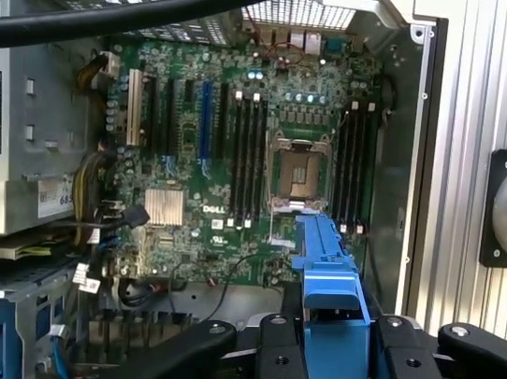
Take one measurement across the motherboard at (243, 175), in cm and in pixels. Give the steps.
Actual span ≈ 29.1 cm
Edge pixels: (243, 46), (243, 284)
Span in the image = 284 - 46 = 238 px
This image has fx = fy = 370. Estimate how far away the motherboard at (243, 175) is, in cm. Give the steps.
Distance = focal length * actual span / span in the image = 370 * 29.1 / 238 = 45.2 cm
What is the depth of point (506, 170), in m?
0.49
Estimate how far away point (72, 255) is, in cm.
39.6
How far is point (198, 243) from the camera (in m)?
0.45
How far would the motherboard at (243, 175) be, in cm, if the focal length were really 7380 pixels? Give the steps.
Distance = focal length * actual span / span in the image = 7380 * 29.1 / 238 = 902.3 cm
